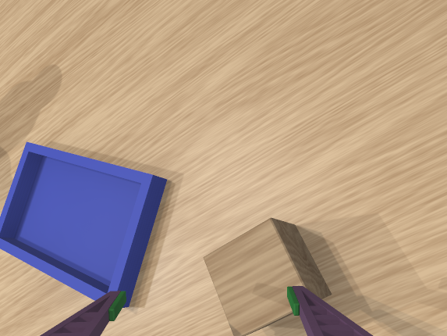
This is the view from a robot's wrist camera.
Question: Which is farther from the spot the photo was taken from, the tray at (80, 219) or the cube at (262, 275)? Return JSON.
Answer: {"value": "tray"}

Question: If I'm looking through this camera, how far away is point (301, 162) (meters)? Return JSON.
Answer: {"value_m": 0.209}

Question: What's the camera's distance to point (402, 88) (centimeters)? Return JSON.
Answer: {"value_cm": 19.2}

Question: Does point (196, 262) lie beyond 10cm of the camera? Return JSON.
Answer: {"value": true}

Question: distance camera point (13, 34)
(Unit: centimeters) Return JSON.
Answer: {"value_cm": 39.8}

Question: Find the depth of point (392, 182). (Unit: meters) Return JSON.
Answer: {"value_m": 0.183}

